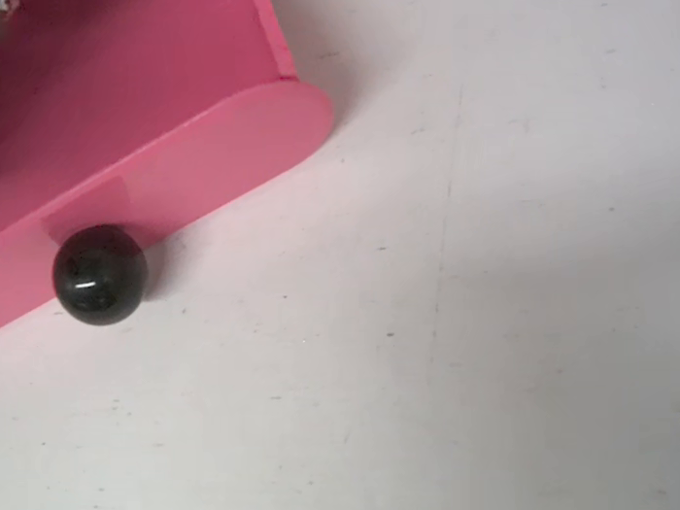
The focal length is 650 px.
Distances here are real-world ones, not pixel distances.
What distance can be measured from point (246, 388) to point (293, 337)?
0.072ft

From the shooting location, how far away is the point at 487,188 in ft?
0.670

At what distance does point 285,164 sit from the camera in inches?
8.77

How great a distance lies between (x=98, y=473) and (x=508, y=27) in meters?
0.193

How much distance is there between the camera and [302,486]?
193mm

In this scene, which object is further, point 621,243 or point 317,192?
point 317,192

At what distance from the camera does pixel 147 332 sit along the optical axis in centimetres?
22.6

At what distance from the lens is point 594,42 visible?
0.208m

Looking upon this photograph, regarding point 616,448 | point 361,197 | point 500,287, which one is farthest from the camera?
point 361,197

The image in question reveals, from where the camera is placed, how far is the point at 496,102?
212 millimetres

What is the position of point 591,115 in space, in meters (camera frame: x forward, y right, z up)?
(0.202, 0.072, 0.038)

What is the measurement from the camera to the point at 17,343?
24.2cm

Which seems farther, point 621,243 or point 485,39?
point 485,39

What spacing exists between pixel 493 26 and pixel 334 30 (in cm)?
5.5

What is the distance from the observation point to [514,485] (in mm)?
177

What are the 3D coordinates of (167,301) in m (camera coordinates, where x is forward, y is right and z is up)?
(0.228, -0.062, -0.016)

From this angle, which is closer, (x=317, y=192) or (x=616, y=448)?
(x=616, y=448)

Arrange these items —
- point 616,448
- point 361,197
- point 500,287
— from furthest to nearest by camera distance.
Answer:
point 361,197 > point 500,287 > point 616,448

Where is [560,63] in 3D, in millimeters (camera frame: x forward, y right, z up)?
(209, 65, 54)

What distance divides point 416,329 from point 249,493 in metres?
0.069

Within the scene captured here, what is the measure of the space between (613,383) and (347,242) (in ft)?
0.278

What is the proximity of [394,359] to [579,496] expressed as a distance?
0.058 meters

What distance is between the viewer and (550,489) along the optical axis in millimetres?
175
